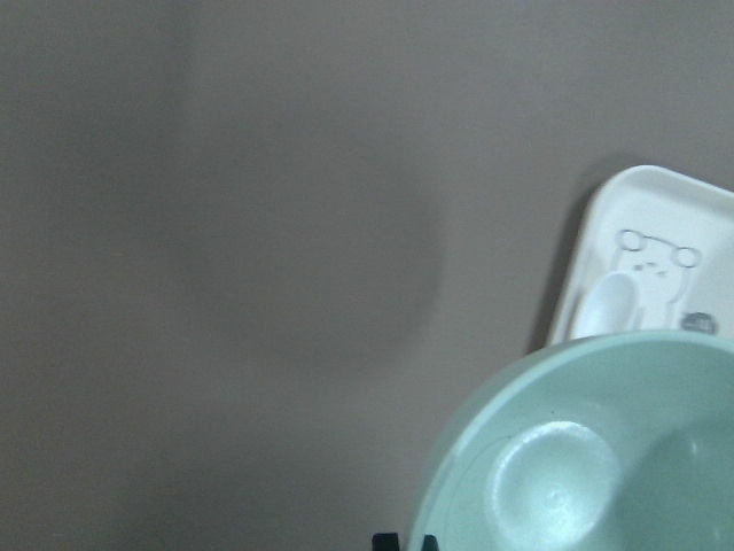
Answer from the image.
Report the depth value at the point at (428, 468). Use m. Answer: 0.165
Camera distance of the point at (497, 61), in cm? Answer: 29.2
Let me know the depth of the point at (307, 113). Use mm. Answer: 272
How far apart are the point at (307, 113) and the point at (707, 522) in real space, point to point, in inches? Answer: 9.6
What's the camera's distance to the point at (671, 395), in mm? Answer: 188
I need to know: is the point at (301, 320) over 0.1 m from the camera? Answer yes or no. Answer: yes
